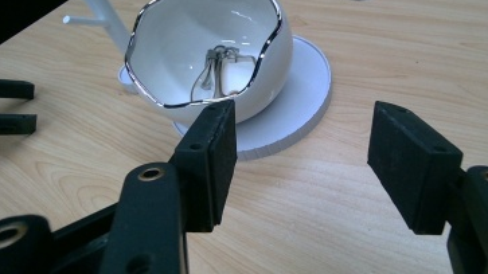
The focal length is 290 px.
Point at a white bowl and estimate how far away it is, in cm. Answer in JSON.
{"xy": [217, 11], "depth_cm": 28.5}
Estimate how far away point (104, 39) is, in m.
0.443
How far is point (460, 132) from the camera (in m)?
0.235
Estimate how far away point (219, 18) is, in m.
0.291
